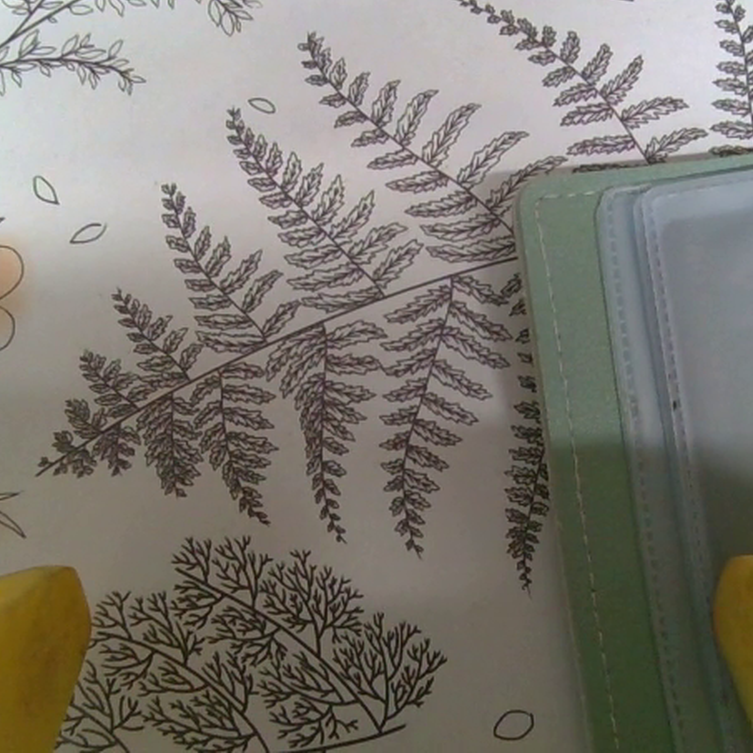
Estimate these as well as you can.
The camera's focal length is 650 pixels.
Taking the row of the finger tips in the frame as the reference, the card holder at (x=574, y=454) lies above it.
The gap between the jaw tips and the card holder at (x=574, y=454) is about 3.3 cm.
